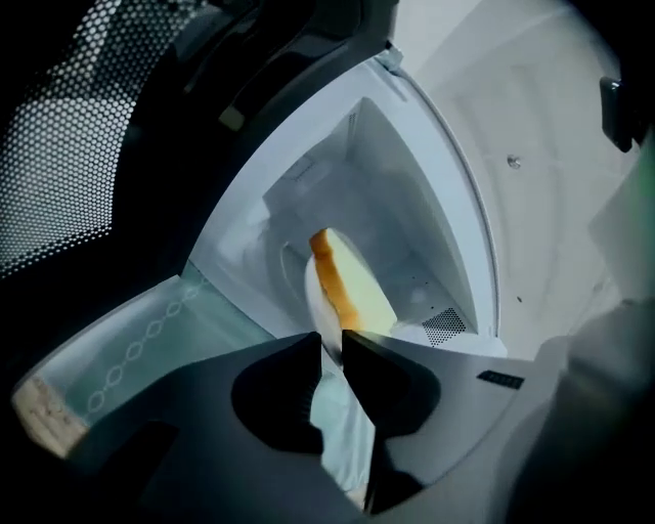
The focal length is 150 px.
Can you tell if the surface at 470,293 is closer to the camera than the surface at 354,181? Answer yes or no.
yes

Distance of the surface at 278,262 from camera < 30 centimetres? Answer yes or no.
yes

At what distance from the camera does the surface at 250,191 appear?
9.7 centimetres

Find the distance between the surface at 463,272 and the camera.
11.6 centimetres

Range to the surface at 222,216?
9.9 centimetres

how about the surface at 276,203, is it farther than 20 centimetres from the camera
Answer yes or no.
yes

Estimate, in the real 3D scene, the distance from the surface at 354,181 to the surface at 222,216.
29.6 centimetres

